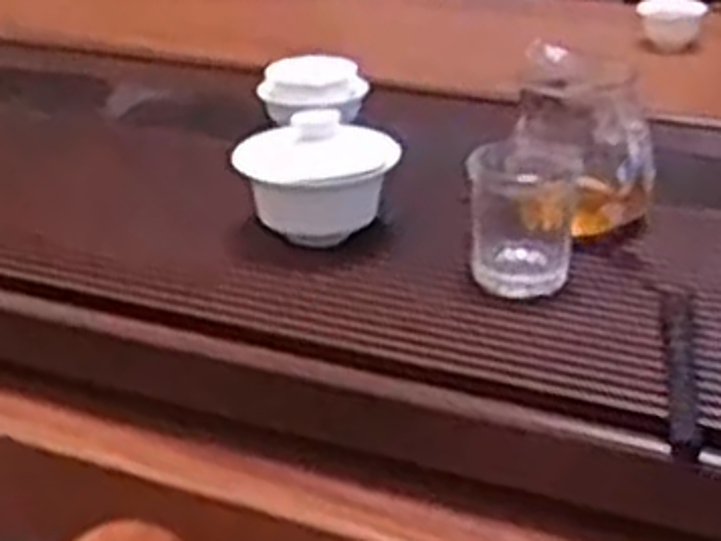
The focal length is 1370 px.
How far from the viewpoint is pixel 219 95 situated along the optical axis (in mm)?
937

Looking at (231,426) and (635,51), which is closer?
(231,426)

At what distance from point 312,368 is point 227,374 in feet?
0.149

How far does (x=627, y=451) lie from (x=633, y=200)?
0.667 ft

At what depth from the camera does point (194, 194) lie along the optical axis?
92.4 centimetres

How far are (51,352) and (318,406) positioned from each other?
152 millimetres

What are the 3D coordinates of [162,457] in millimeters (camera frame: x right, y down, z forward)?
(-94, 89, 648)

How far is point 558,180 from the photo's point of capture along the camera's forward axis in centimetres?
66.0

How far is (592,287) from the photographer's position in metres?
0.720

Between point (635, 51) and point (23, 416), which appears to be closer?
point (23, 416)

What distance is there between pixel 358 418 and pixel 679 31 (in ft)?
2.302

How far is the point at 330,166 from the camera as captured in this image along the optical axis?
2.371 ft

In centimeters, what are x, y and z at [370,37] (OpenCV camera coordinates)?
(0.9, -23.3, 136.9)

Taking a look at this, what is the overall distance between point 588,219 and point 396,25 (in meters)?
0.662

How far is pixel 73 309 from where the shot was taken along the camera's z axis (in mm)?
690

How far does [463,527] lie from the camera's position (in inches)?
23.58

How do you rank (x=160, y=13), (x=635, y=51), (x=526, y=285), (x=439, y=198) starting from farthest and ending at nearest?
(x=160, y=13) → (x=635, y=51) → (x=439, y=198) → (x=526, y=285)

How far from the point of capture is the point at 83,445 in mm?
662

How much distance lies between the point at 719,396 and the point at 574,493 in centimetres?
13.2

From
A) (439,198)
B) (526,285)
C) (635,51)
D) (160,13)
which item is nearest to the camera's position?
(526,285)

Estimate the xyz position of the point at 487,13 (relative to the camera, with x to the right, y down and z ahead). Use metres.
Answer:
(0.121, -0.247, 1.318)

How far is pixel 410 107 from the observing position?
3.045 ft

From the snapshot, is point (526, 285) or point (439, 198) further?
point (439, 198)
